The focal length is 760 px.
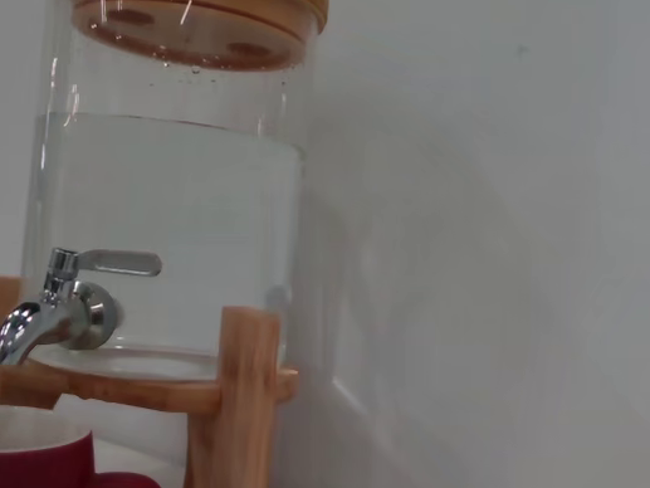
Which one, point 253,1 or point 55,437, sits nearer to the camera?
point 55,437

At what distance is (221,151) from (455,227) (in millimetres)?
164

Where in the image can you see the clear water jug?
[172, 194]

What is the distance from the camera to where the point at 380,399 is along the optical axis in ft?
1.673

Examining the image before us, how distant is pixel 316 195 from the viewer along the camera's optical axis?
0.539 m

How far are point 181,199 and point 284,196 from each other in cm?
5.9

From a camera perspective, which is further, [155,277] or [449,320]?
[449,320]

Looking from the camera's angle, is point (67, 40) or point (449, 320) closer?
point (67, 40)

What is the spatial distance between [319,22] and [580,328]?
231 millimetres

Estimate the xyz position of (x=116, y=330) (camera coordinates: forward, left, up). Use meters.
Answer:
(0.386, 0.105, -0.043)

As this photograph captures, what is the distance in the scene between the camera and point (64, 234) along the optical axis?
390 millimetres

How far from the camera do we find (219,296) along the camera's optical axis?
1.299 ft

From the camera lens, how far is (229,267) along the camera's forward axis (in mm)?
399

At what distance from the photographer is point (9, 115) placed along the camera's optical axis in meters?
0.738

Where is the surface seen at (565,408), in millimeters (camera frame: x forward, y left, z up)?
(443, -140, -96)

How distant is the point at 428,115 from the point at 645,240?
0.509 feet

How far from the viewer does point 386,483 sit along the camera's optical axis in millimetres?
506

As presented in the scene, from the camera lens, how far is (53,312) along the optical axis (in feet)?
1.163
